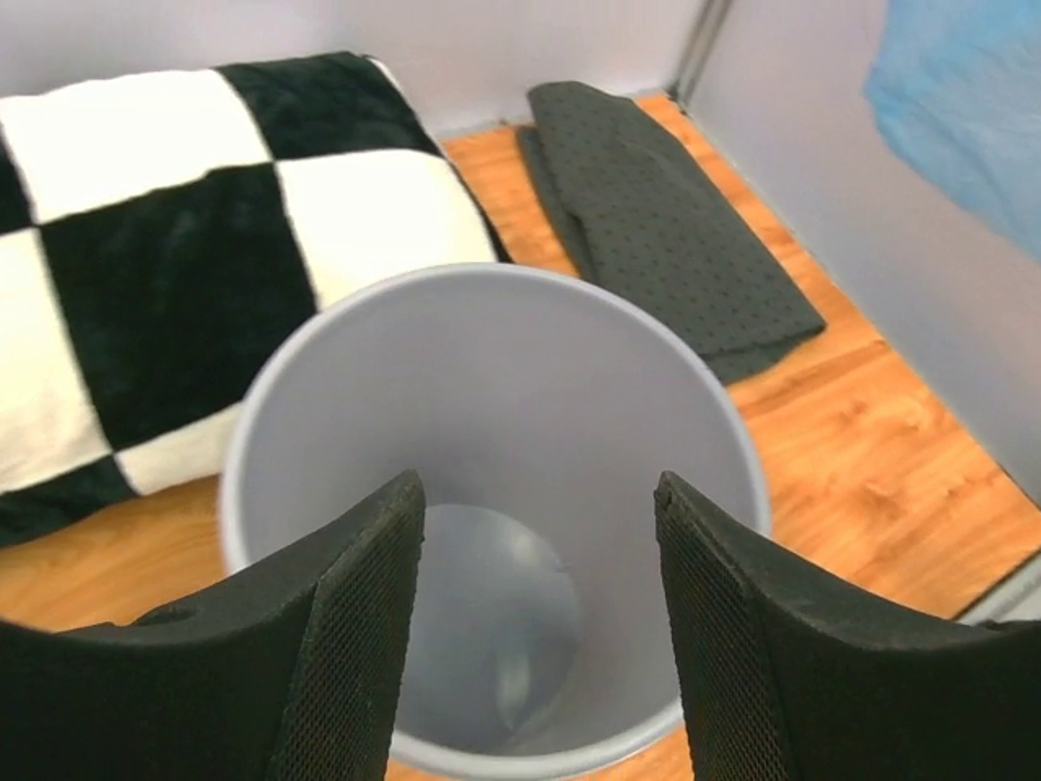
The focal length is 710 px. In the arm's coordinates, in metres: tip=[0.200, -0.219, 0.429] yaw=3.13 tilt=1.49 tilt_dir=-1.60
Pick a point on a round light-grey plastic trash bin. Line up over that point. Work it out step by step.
Round light-grey plastic trash bin: pixel (483, 375)
Where the gripper would land: (418, 764)
Gap right in the picture ≈ 0.007 m
Gap up in the picture ≈ 0.189 m
Picture right, in the arm's axes = (cos(yaw), sin(yaw)) = (cos(3.13), sin(3.13)) = (-1.000, 0.012)
Picture up, in the arm's axes = (-sin(yaw), cos(yaw)) = (-0.012, -1.000)
Move = gap right · picture right + gap up · picture up = 0.007 · (-1.000, 0.012) + 0.189 · (-0.012, -1.000) = (-0.009, -0.189) m
Target = tip + move = (0.200, -0.219) + (-0.009, -0.189) = (0.191, -0.408) m
Length of the move = √((-0.009)² + (-0.189)²) = 0.189 m
Lined up to begin with (within 0.02 m)? 0.189 ≥ 0.02, so no
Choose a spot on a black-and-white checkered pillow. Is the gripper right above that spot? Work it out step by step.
Black-and-white checkered pillow: pixel (101, 231)
Where the gripper would land: (418, 764)
Gap right in the picture ≈ -0.235 m
Gap up in the picture ≈ 0.254 m
Picture right, in the arm's axes = (cos(yaw), sin(yaw)) = (cos(3.13), sin(3.13)) = (-1.000, 0.012)
Picture up, in the arm's axes = (-sin(yaw), cos(yaw)) = (-0.012, -1.000)
Move = gap right · picture right + gap up · picture up = -0.235 · (-1.000, 0.012) + 0.254 · (-0.012, -1.000) = (0.232, -0.257) m
Target = tip + move = (0.200, -0.219) + (0.232, -0.257) = (0.432, -0.476) m
Length of the move = √(0.232² + (-0.257)²) = 0.346 m
Lined up (within 0.02 m)? 0.346 ≥ 0.02, so no
